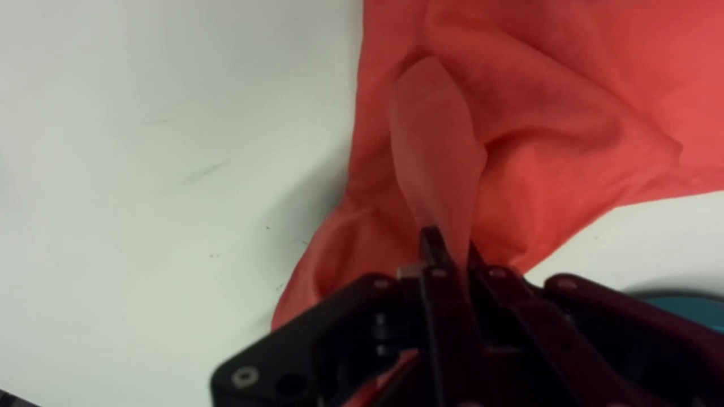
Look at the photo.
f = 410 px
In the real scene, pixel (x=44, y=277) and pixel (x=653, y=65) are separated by 0.45 meters, point to point.
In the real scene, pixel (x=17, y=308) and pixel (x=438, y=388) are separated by 0.48 meters, point to point.
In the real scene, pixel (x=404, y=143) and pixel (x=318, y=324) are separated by 0.10 meters, point to point.
